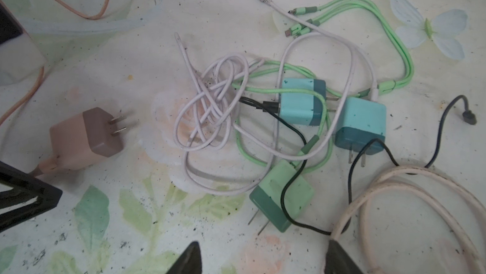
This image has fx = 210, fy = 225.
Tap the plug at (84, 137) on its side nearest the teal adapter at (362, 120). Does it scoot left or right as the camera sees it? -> Left
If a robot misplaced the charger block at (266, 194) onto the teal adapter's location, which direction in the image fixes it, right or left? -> Left
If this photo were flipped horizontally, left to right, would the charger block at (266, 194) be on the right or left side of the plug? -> Left
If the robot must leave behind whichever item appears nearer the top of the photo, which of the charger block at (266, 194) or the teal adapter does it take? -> The charger block
